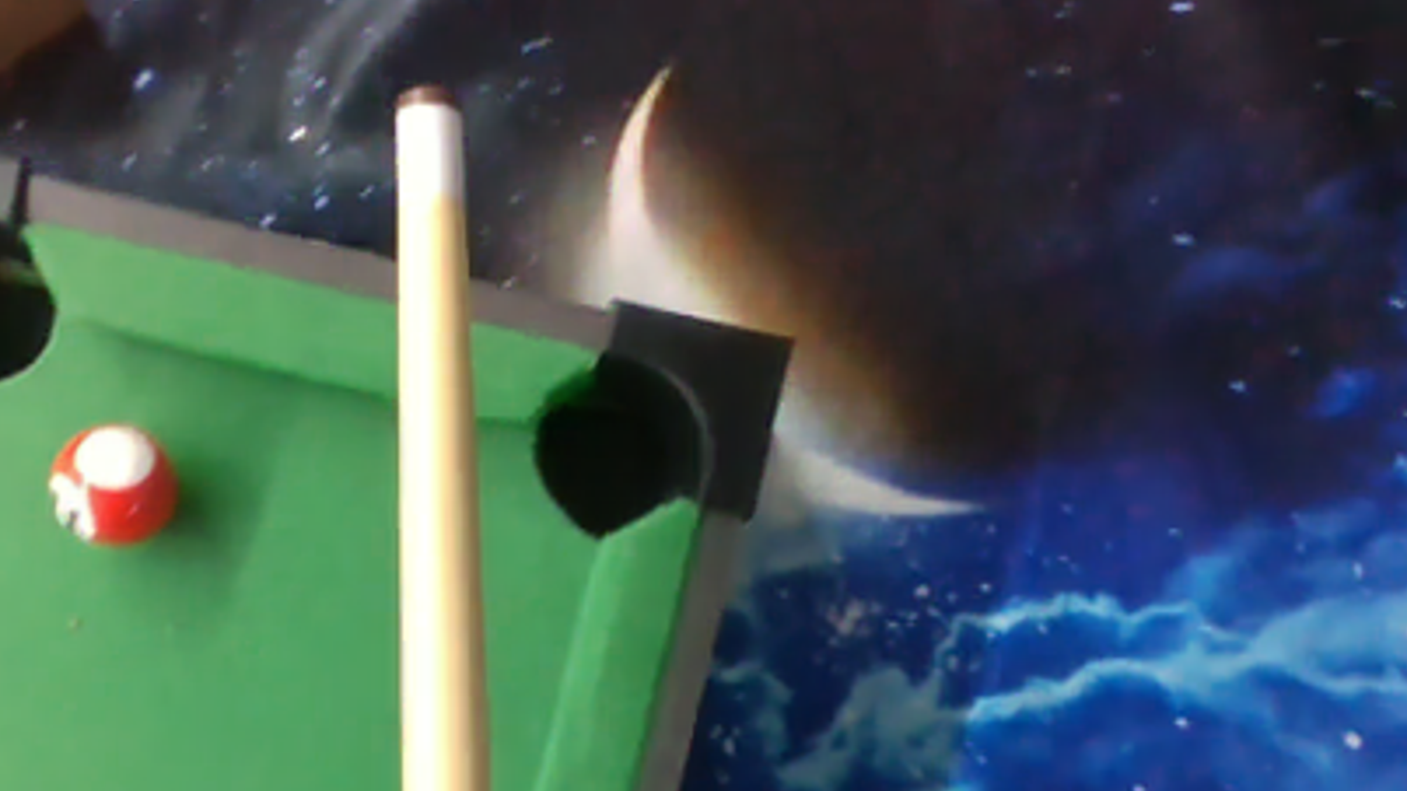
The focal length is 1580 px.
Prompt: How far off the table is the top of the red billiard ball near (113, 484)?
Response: approx. 3.0 inches

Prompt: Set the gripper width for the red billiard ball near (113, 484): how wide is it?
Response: approx. 1.0 inches

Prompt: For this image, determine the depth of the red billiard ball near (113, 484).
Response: approx. 12.4 inches

